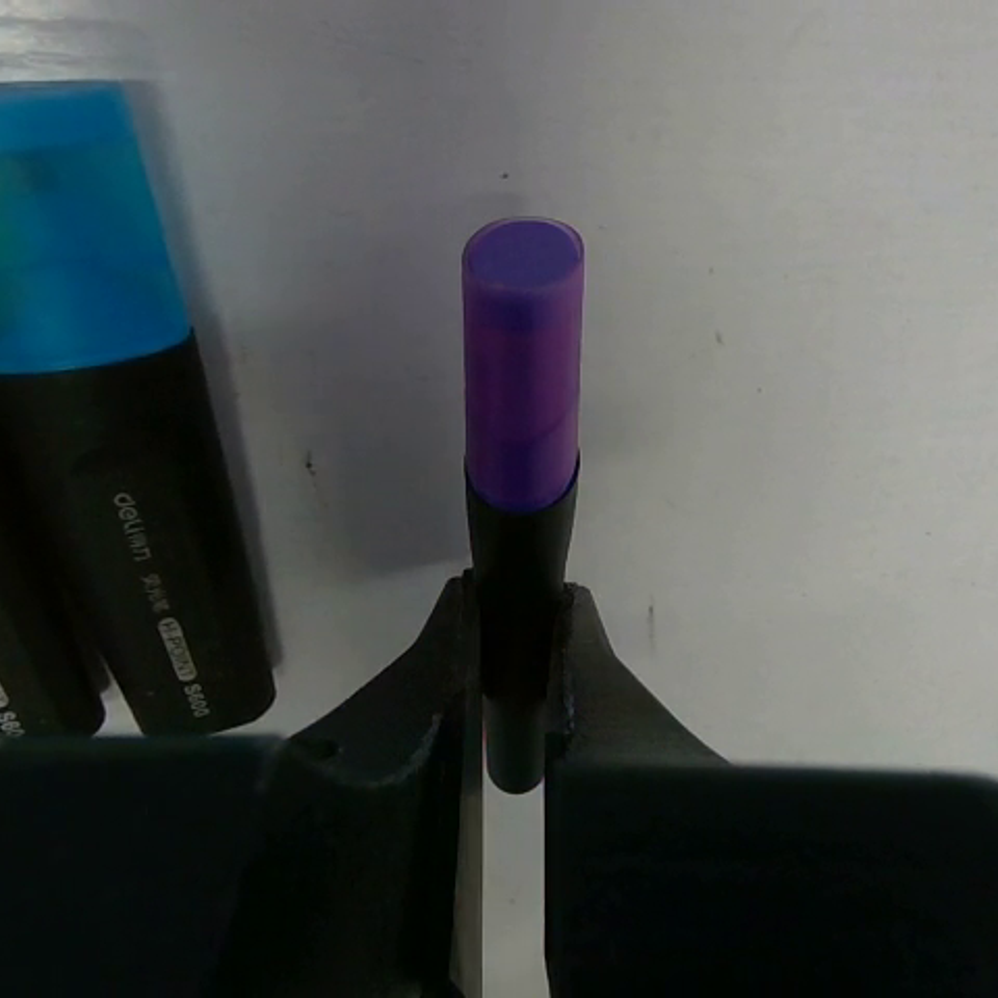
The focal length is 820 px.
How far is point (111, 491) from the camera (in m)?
0.116
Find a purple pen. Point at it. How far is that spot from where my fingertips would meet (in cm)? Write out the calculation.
Where the fingertips would meet: at (530, 601), depth ≈ 14.9 cm
Purple pen: at (520, 260), depth ≈ 9.5 cm
Ahead = object depth - fingertip depth = 9.5 - 14.9 = -5.4 cm
Right of the fingertips ≈ 0.1 cm
Down from the fingertips ≈ -4.6 cm
Straight-line distance = sqrt(ahead^2 + right^2 + down^2) = sqrt((-5.4)^2 + 0.1^2 + (-4.6)^2) = 7.1 cm
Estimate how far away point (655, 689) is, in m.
0.203
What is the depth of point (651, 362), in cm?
15.6
